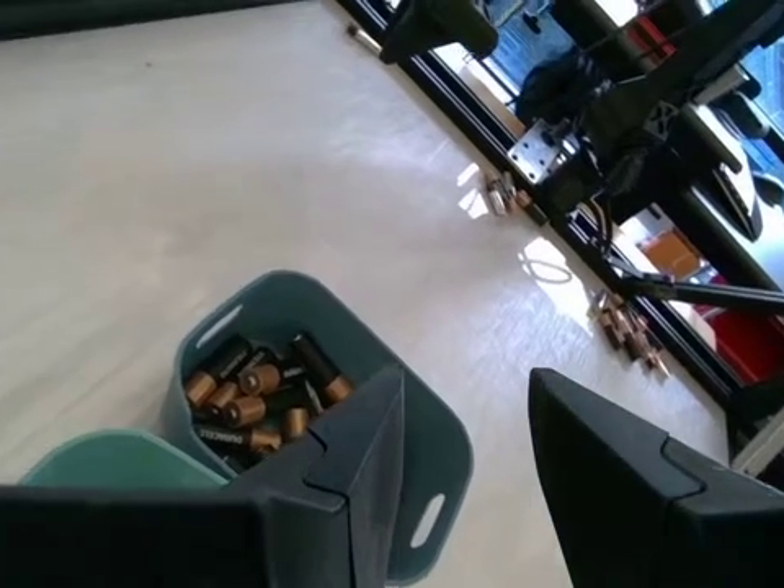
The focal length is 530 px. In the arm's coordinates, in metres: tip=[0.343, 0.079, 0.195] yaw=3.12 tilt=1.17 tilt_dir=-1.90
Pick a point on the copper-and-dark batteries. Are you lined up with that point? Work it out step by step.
Copper-and-dark batteries: at (255, 404)
Where the gripper would land, going straight down: (170, 586)
Error right in the image ≈ 0.011 m
Error up in the image ≈ 0.079 m
Image right, in the arm's axes = (cos(yaw), sin(yaw)) = (cos(3.12), sin(3.12)) = (-1.000, 0.022)
Image up, in the arm's axes = (-sin(yaw), cos(yaw)) = (-0.022, -1.000)
Move = error right · image right + error up · image up = 0.011 · (-1.000, 0.022) + 0.079 · (-0.022, -1.000) = (-0.013, -0.079) m
New position = tip + move = (0.343, 0.079) + (-0.013, -0.079) = (0.330, 0.000) m
Distance to move = √((-0.013)² + (-0.079)²) = 0.080 m
Lined up (within 0.02 m)? 0.080 ≥ 0.02, so no
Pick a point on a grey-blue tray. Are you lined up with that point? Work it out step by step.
Grey-blue tray: at (436, 454)
Where the gripper would land, going straight down: (170, 586)
Error right in the image ≈ 0.115 m
Error up in the image ≈ 0.075 m
Image right, in the arm's axes = (cos(yaw), sin(yaw)) = (cos(3.12), sin(3.12)) = (-1.000, 0.022)
Image up, in the arm's axes = (-sin(yaw), cos(yaw)) = (-0.022, -1.000)
Move = error right · image right + error up · image up = 0.115 · (-1.000, 0.022) + 0.075 · (-0.022, -1.000) = (-0.117, -0.072) m
New position = tip + move = (0.343, 0.079) + (-0.117, -0.072) = (0.226, 0.007) m
Distance to move = √((-0.117)² + (-0.072)²) = 0.137 m
Lined up (within 0.02 m)? 0.137 ≥ 0.02, so no
